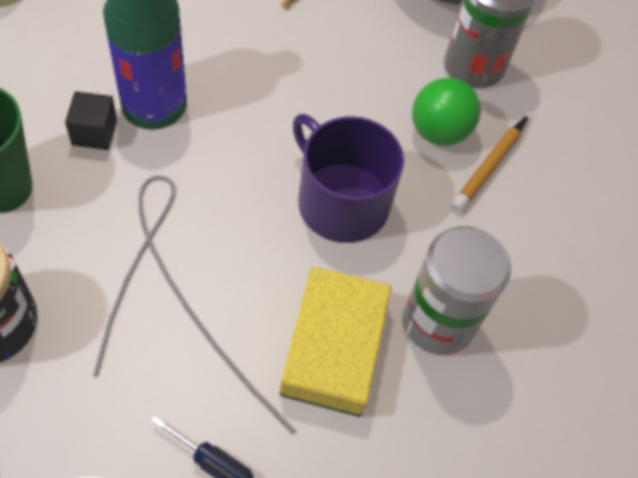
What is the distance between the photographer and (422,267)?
0.695 metres

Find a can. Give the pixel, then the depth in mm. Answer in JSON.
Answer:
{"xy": [490, 21], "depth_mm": 832}

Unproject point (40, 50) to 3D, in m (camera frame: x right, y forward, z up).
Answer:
(-0.300, 0.902, 0.204)

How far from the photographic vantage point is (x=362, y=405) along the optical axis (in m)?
0.707

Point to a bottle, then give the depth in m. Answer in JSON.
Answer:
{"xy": [146, 43], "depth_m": 0.753}

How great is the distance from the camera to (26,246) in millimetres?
787

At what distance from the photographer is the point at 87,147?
2.777 feet

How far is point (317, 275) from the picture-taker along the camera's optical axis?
0.756m

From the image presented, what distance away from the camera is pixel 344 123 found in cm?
79.7

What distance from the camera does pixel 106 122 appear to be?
820mm

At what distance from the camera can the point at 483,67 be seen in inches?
34.93

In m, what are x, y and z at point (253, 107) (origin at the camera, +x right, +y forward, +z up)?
(-0.068, 0.887, 0.136)
